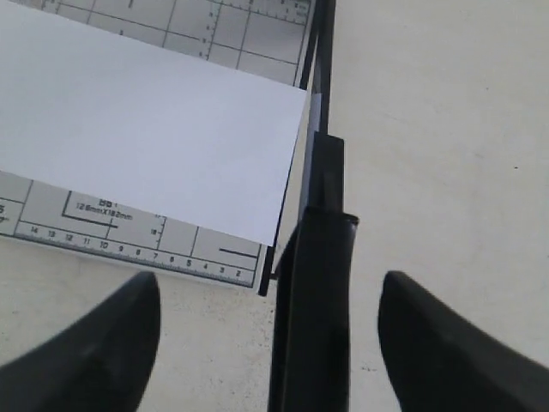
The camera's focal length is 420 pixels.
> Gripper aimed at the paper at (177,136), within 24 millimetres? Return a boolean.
False
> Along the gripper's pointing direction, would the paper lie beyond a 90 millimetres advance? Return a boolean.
True
